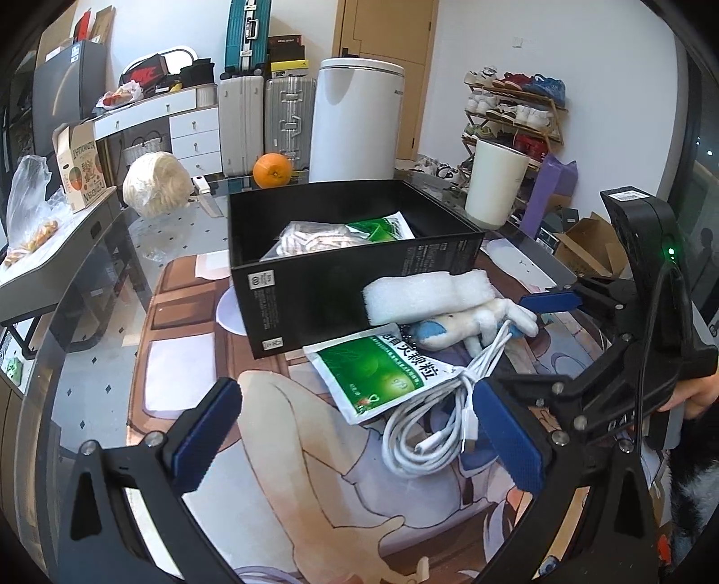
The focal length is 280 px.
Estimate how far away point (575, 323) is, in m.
0.235
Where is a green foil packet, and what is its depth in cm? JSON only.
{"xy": [370, 372], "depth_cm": 15.0}
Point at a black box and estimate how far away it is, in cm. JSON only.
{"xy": [298, 301], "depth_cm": 15.8}
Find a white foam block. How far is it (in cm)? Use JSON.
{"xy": [410, 298], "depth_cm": 15.0}
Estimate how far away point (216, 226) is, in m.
0.313
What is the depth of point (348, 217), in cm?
26.7
